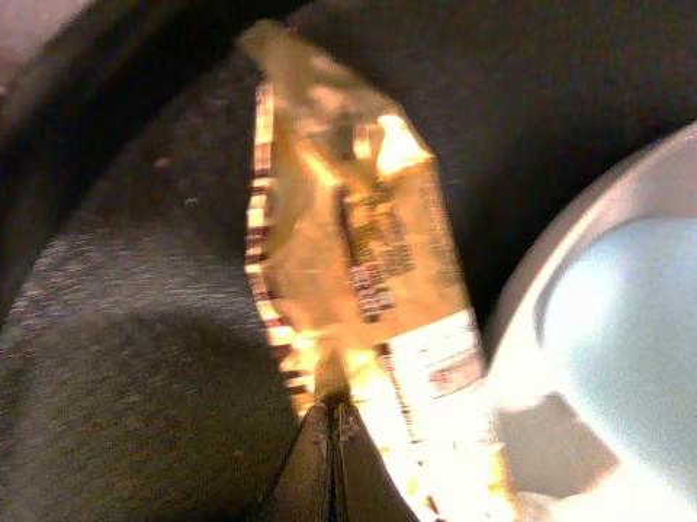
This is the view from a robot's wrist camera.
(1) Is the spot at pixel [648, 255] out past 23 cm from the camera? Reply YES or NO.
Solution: NO
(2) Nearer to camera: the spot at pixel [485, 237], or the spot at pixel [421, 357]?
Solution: spot at pixel [421, 357]
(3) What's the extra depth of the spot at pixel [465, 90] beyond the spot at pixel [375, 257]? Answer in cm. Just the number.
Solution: 2.1
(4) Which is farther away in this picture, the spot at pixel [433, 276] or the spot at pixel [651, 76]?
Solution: spot at pixel [651, 76]
